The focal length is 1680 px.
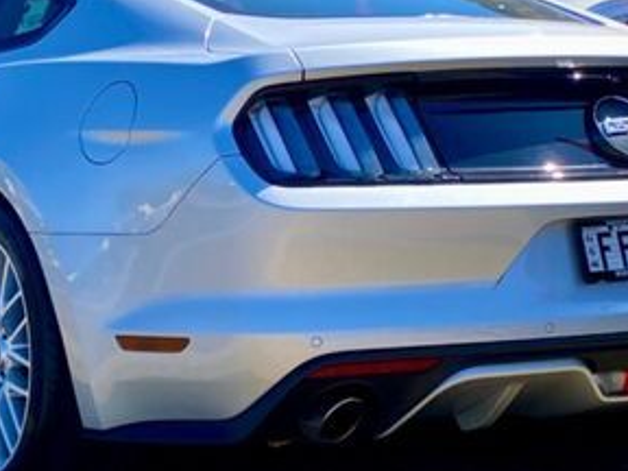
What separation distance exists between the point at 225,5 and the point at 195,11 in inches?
5.2

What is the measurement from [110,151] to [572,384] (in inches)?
47.8

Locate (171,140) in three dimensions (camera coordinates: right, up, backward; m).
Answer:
(-0.32, 0.22, -3.81)

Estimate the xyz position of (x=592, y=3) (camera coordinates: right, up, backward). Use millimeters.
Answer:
(1860, 1554, -11247)

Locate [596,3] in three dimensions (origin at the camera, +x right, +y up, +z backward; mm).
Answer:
(1877, 1544, -11177)

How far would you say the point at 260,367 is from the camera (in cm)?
370

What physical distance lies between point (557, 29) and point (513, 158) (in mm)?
575

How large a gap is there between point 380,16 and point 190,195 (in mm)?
918

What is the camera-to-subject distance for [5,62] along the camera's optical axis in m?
4.50

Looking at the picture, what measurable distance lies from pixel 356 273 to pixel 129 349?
56 cm

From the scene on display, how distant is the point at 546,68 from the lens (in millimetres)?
3974

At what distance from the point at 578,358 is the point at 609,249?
272 mm

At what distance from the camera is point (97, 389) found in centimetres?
393

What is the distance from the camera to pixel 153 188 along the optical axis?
3817mm

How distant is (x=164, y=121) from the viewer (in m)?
3.84

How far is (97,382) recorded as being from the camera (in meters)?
3.92

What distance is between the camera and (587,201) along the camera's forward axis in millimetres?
3878

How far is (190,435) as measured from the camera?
3.86 m
